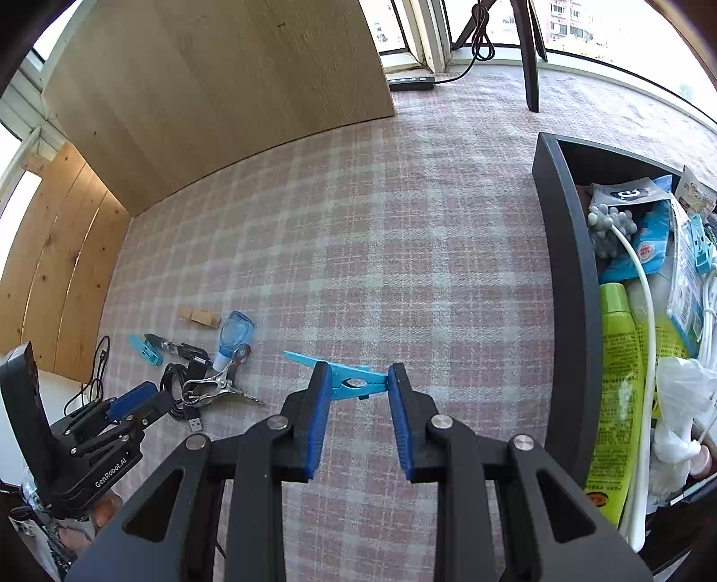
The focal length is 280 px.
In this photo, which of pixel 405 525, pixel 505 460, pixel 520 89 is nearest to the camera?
pixel 505 460

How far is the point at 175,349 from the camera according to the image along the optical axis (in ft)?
0.776

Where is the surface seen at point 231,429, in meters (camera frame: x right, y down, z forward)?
(-0.109, 0.111, 0.197)

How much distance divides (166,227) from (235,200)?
0.157 meters

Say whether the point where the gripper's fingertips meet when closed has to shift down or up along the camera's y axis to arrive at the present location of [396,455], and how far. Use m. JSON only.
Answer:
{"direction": "down", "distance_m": 0.065}

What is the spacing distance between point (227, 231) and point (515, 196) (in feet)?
0.949

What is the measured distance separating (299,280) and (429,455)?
0.181 meters

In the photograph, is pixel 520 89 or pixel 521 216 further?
pixel 520 89

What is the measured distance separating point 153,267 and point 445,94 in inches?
17.93

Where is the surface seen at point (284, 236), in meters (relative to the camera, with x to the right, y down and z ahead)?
(-0.070, -0.058, 0.246)

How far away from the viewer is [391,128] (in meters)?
0.257

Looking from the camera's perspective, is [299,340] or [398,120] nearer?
[299,340]

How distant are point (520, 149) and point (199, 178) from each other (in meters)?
0.434

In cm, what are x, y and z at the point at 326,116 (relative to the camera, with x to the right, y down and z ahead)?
(-3.8, -21.3, 26.9)

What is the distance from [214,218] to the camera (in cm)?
29.6

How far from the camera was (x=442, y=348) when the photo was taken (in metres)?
0.172

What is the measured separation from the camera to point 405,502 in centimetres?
14.3

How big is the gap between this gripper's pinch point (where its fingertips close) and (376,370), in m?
0.053

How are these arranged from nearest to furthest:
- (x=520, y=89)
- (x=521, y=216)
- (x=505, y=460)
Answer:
(x=505, y=460) → (x=521, y=216) → (x=520, y=89)

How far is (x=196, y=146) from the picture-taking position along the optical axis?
11.68 inches

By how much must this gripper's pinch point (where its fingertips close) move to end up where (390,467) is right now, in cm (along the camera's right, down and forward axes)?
(1.9, 7.4, 2.6)

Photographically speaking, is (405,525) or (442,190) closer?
(405,525)

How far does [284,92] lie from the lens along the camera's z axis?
0.240 metres

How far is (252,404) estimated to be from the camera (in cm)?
19.9

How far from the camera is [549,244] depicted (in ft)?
0.541

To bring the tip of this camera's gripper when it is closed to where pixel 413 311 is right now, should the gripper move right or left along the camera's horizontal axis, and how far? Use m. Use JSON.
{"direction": "right", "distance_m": 0.036}

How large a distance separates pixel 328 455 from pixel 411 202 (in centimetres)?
20.5
